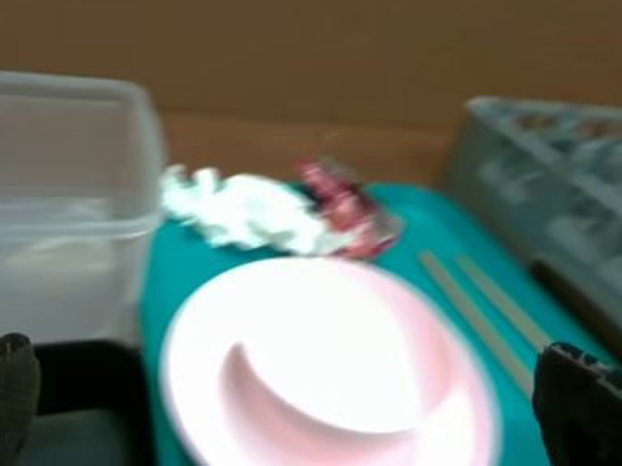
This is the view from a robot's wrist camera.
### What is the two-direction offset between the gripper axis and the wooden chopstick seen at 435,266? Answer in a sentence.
Move 12.2 cm to the right and 18.4 cm down.

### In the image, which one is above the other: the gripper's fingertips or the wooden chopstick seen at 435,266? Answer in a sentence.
The wooden chopstick seen at 435,266 appears above the gripper's fingertips in the image.

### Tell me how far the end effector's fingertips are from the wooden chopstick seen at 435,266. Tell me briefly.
36.2 cm, roughly.

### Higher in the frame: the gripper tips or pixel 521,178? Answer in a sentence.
Pixel 521,178 is higher in the frame.

